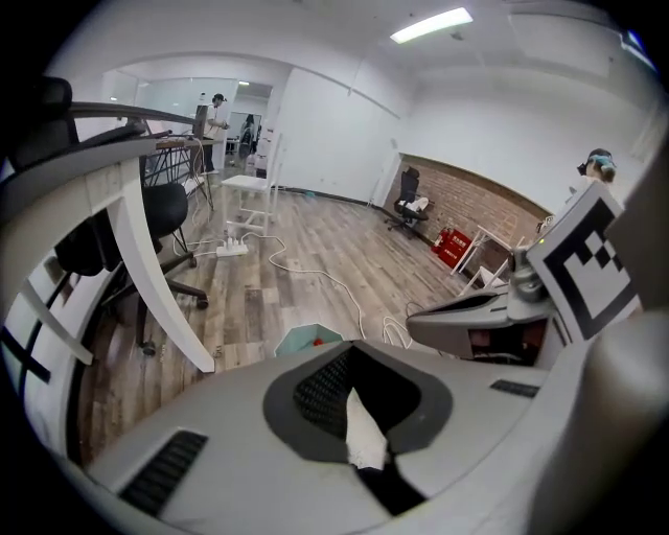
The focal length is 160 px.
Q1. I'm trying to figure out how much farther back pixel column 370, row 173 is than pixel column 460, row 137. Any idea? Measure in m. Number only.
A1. 1.21

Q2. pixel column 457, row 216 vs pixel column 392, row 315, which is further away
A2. pixel column 457, row 216

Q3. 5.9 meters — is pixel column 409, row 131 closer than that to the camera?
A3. yes

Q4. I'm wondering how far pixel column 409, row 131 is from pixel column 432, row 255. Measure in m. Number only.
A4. 2.67

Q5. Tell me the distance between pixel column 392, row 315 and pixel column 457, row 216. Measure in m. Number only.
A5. 2.19

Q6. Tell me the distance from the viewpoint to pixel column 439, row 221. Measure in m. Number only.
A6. 2.48

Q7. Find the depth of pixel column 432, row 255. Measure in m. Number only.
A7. 2.31

